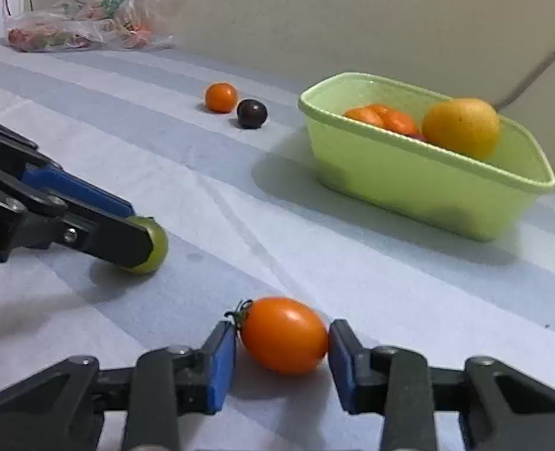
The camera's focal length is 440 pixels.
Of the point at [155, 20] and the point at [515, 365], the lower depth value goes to the point at [515, 365].
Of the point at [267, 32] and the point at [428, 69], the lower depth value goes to the point at [428, 69].
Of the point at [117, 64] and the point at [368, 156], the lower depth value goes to the point at [368, 156].
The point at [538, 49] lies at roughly 39.1 cm from the camera.
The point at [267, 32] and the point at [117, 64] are 20.1 cm apart.
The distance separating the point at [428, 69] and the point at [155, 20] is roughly 40.0 cm.
